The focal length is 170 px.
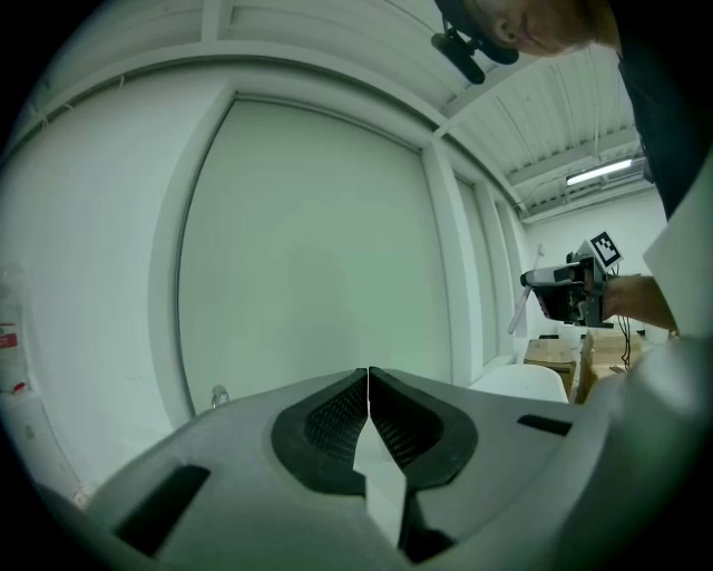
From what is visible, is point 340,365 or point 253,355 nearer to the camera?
point 253,355

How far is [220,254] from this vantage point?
56.1 centimetres

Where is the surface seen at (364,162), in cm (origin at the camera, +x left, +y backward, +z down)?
(-3.8, -97.1, -81.2)

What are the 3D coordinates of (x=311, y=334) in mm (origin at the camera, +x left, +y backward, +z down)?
(206, -699, 213)

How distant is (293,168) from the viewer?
74.2 centimetres

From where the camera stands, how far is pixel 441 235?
1214 mm

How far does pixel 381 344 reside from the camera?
856 mm

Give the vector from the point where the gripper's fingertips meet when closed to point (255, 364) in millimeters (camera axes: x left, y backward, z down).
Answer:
(421, -466, 264)

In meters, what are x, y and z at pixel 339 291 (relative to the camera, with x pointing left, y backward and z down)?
(0.093, -0.784, 0.032)

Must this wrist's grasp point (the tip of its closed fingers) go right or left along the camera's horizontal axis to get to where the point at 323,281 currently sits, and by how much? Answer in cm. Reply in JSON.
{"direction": "left", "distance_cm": 16.9}

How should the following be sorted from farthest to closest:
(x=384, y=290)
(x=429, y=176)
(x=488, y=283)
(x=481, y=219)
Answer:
(x=481, y=219) > (x=488, y=283) > (x=429, y=176) > (x=384, y=290)

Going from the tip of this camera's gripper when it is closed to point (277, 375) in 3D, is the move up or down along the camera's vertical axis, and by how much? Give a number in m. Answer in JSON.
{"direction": "down", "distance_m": 0.321}

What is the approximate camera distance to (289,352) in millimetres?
644

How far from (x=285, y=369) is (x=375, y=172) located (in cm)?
124.2

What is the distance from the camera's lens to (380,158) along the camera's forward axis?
104.5 cm

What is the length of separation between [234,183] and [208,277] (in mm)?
443

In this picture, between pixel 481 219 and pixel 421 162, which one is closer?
pixel 421 162

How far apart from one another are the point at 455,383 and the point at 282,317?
52.09 inches

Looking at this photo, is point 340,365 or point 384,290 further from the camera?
point 384,290

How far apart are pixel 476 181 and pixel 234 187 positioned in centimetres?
249.8

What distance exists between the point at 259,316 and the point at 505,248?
2.408 m

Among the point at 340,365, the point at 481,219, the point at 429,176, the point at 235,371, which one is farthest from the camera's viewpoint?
the point at 481,219

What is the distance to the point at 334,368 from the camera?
72.3 centimetres

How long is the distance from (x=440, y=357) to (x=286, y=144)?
1663mm

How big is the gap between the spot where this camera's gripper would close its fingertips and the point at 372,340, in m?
0.763

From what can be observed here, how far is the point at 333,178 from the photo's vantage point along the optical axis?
2.772 ft

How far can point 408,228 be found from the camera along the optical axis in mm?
1065
